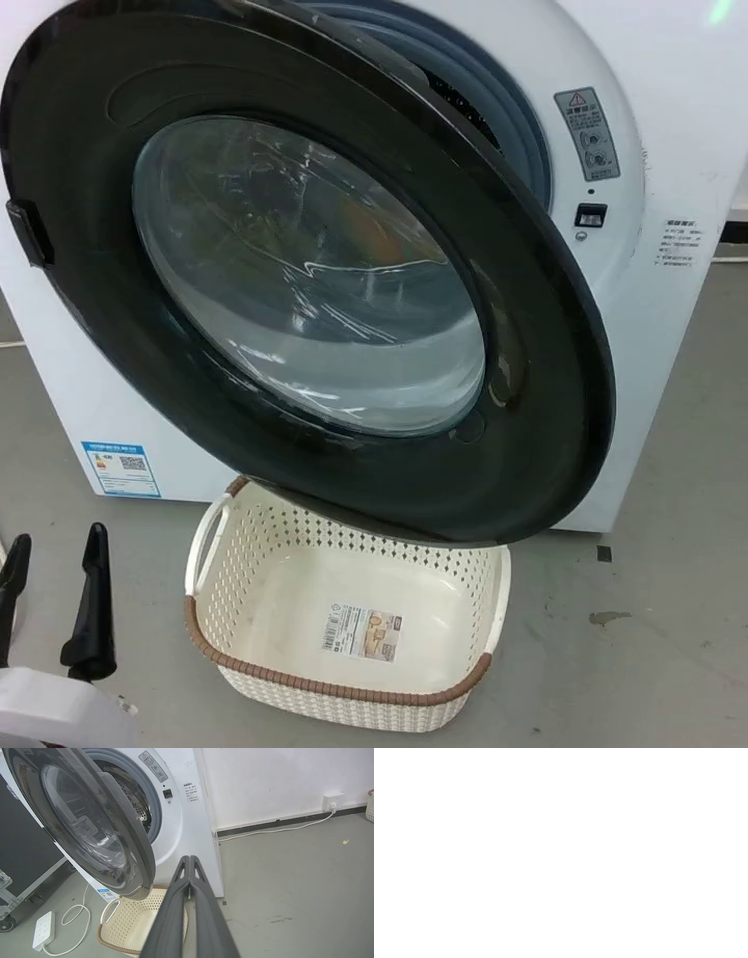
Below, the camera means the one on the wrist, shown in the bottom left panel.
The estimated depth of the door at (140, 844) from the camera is 24.6 cm.
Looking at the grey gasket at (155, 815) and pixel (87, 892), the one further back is pixel (87, 892).
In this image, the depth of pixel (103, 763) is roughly 38.0 cm.
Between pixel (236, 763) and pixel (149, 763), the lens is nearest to pixel (149, 763).
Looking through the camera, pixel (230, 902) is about 61.8 cm away.
